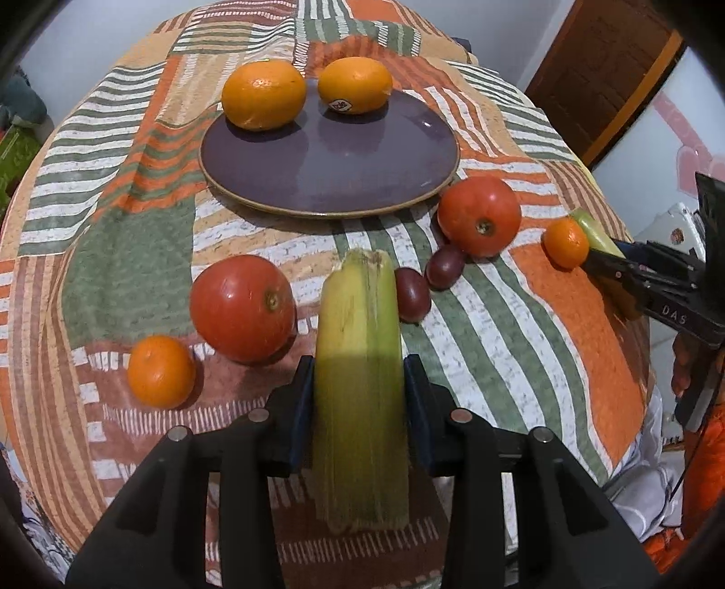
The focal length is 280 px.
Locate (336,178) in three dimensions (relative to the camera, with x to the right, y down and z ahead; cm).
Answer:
(-1.7, -7.2, 16.6)

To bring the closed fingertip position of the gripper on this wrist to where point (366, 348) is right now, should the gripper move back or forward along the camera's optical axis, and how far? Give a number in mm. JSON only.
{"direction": "back", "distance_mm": 34}

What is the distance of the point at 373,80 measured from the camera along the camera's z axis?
0.567ft

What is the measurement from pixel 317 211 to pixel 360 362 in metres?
0.081

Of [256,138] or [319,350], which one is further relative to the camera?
[256,138]

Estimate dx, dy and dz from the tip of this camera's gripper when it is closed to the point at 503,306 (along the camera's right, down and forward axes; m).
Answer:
(0.075, -0.027, 0.005)

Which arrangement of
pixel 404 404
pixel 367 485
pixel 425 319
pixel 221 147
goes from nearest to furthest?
pixel 367 485, pixel 404 404, pixel 425 319, pixel 221 147

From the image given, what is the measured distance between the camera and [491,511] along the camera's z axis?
4.1cm

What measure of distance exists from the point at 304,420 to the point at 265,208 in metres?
0.105

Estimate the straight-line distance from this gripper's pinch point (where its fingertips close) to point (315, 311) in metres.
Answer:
0.034

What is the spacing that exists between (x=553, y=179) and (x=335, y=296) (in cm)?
25.2

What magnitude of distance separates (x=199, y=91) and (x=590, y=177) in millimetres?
509

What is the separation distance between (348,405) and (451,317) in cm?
7.4

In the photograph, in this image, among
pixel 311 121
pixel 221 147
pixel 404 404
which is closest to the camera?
pixel 404 404

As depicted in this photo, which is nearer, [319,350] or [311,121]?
[319,350]

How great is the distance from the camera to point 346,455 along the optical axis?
7.6 cm

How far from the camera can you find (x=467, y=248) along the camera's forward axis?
0.144m

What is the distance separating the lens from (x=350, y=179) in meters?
0.166

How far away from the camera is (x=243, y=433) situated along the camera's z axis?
64mm

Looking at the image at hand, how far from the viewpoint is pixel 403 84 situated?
0.761ft

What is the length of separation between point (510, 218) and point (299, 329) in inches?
4.80

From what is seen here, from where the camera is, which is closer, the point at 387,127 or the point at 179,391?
the point at 179,391

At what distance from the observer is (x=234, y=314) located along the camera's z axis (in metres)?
0.096

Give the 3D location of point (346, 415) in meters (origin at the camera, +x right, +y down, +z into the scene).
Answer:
(-0.006, 0.040, 0.083)

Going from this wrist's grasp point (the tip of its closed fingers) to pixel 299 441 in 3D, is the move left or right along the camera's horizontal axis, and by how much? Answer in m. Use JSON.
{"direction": "left", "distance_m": 0.018}

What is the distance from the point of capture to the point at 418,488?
93 millimetres

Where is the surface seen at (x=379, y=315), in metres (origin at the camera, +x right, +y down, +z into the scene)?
(0.006, 0.009, 0.105)
